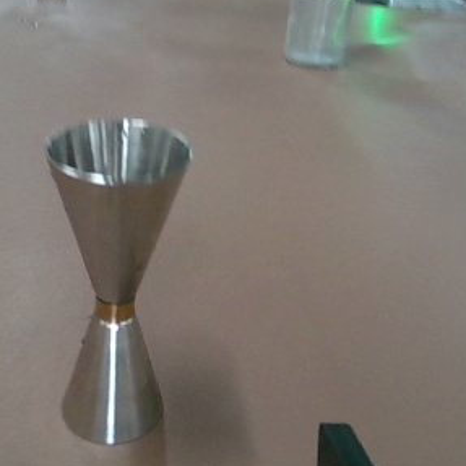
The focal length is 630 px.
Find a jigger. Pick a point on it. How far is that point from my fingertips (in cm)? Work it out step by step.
Where the fingertips would meet: at (134, 432), depth ≈ 16.4 cm
Jigger: at (114, 276), depth ≈ 22.4 cm
Forward = object depth - fingertip depth = 22.4 - 16.4 = 6.0 cm
Right of the fingertips ≈ -1.1 cm
Down from the fingertips ≈ -3.3 cm
Distance = √(forward² + right² + down²) = √(6.0² + (-1.1)² + (-3.3)²) = 6.9 cm
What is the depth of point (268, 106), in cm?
60.5
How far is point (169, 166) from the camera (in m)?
0.217
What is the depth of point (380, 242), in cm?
39.0
